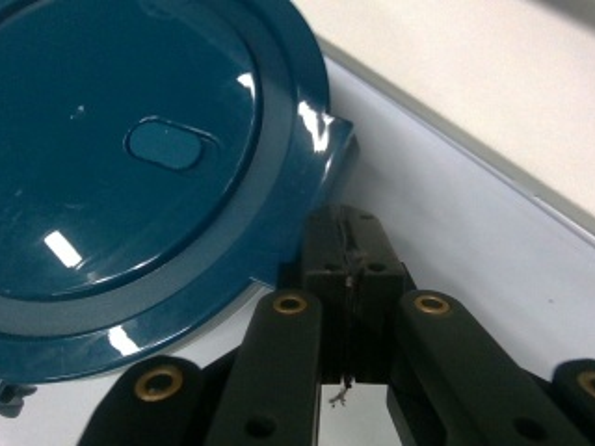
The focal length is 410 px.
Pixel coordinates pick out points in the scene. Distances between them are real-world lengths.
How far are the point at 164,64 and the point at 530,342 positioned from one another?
15.6cm

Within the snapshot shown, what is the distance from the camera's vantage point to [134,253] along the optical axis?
0.313 ft

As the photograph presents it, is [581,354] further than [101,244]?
Yes

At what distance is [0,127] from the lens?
0.117m

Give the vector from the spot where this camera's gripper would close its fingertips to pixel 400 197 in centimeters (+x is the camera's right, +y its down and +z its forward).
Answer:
(3.5, -1.7, 6.0)

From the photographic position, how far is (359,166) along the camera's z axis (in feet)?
0.589

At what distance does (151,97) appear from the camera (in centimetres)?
11.5

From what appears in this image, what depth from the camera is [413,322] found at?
67 millimetres

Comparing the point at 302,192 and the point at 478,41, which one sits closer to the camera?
the point at 302,192

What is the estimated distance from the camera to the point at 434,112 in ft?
0.562

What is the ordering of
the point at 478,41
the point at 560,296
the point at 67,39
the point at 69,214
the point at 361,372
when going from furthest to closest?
the point at 478,41, the point at 560,296, the point at 67,39, the point at 69,214, the point at 361,372

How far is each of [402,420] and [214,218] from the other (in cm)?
5.9

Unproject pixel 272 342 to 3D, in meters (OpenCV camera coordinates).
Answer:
(-0.004, 0.018, 0.062)

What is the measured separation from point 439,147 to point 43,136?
0.150 metres

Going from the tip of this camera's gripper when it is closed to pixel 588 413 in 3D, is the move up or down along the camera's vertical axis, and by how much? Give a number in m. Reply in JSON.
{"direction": "down", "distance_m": 0.018}

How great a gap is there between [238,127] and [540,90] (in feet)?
0.446

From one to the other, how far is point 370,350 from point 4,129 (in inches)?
4.68

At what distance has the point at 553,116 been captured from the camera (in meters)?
0.163

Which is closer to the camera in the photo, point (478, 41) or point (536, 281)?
point (536, 281)

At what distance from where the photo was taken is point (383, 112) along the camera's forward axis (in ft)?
0.617

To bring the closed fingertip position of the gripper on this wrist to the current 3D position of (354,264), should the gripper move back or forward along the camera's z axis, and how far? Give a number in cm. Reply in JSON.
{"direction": "back", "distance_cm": 3.3}

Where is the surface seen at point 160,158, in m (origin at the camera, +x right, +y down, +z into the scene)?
(-0.036, -0.017, 0.105)

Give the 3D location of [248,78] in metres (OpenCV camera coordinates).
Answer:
(-0.013, -0.039, 0.110)

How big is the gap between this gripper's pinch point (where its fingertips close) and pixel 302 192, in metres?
0.022

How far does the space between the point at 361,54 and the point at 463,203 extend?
82 millimetres

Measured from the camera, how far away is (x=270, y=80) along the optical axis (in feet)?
0.365

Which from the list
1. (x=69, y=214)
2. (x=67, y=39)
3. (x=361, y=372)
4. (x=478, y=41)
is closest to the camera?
(x=361, y=372)
